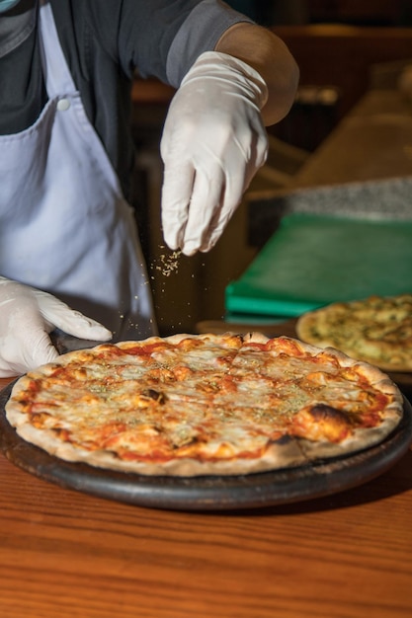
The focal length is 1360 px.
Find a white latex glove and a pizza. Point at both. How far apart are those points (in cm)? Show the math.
White latex glove: at (209, 148), depth ≈ 121.9 cm
Pizza: at (205, 404), depth ≈ 114.0 cm
Offset across the image ≈ 22.4 cm
Depth offset = 121.9 - 114.0 = 7.9 cm
Distance = √(offset across the image² + depth offset²) = √(22.4² + 7.9²) = 23.8 cm
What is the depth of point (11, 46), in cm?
148.5
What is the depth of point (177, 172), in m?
1.228
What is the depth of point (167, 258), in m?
1.451
